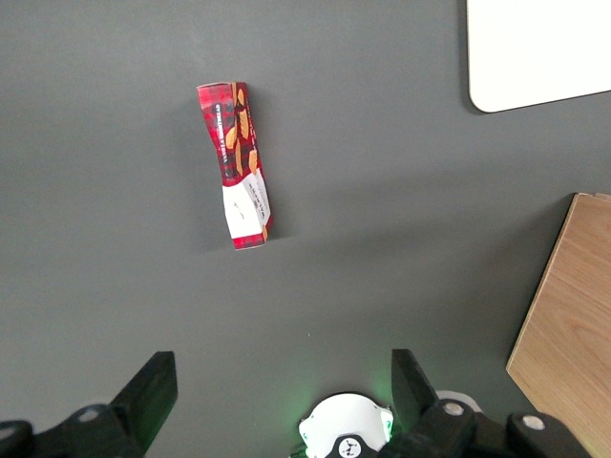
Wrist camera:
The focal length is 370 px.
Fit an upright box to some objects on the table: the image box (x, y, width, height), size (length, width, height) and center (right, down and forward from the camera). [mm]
1. red snack box: [197, 82, 75, 167]; [205, 52, 104]; [-89, -90, 510] mm

